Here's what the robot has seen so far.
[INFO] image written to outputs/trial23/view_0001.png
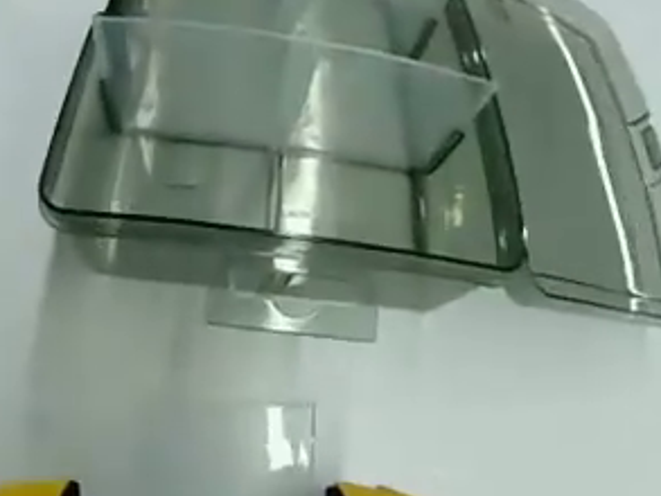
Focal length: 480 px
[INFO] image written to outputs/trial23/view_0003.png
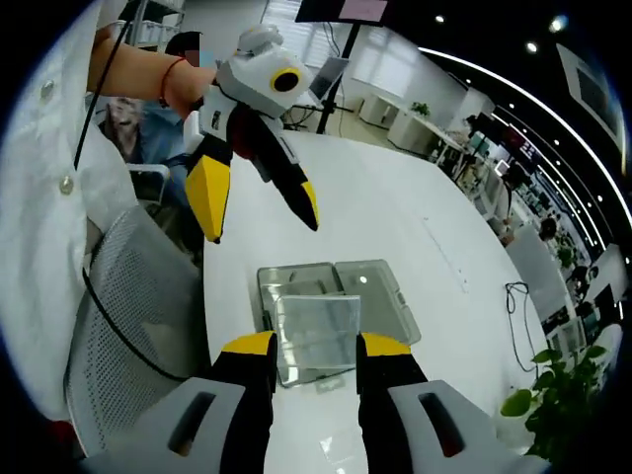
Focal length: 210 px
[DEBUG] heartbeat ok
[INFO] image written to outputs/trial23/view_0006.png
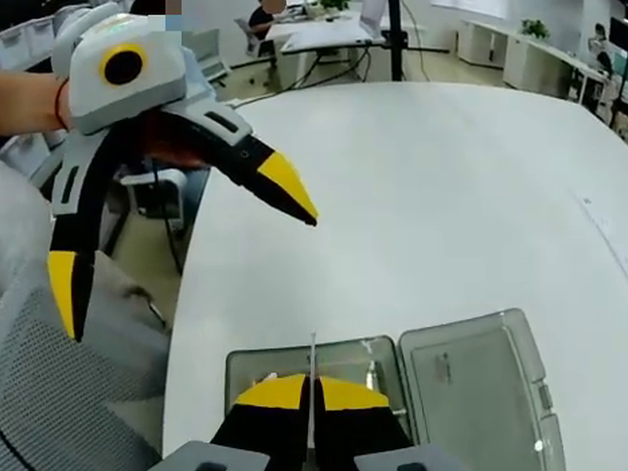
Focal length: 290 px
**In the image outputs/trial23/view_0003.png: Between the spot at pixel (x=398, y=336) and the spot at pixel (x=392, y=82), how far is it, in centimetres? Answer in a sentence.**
As the crow flies, the spot at pixel (x=392, y=82) to the spot at pixel (x=398, y=336) is 574.5 centimetres.

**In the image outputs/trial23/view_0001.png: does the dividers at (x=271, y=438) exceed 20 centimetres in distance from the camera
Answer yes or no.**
no

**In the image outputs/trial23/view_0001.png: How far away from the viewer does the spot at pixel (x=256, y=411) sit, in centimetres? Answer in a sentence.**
As far as I can tell, the spot at pixel (x=256, y=411) is 12.8 centimetres from the camera.

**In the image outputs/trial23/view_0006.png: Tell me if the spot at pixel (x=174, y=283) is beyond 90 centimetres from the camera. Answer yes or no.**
yes

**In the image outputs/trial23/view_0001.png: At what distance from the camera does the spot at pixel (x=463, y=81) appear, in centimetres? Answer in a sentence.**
Relative to the camera, the spot at pixel (x=463, y=81) sits at a depth of 12.3 centimetres.

